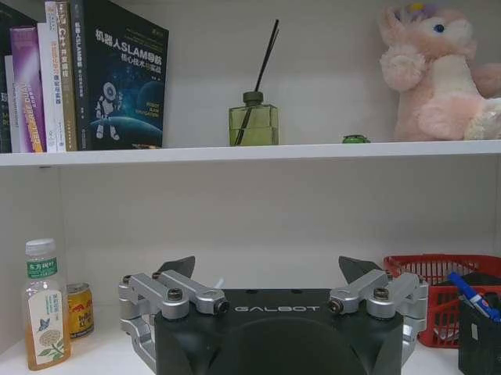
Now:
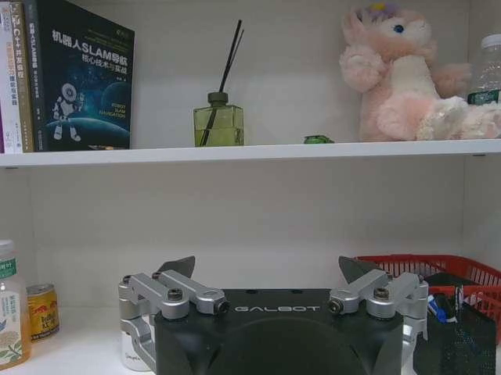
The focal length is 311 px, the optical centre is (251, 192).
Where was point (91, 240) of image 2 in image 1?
[256, 237]
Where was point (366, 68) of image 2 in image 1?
moved
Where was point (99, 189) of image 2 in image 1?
[267, 186]
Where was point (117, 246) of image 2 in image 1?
[284, 243]
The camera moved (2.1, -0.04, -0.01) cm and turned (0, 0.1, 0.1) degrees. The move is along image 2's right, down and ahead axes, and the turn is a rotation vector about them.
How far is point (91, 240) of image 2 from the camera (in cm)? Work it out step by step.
Match in image 1: (256, 237)
Lens distortion: small
With the camera's turn undone = (256, 237) rotated by (0, -0.1, -0.1) degrees = (256, 237)
Parallax in x = 256 - 91 = 165 px
Pixels from centre = 256 - 251 = 5 px
Depth = (focal length * move right - pixels from centre * move ahead) / parallax = (311 * 2.1 - 5 * (-0.01)) / 165 = (653.1 - (-0.05)) / 165 = 653.15 / 165 = 4.0 cm
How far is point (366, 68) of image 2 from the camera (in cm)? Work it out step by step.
Match in image 1: it moved, so can't triangulate
Depth: about 2.9 cm
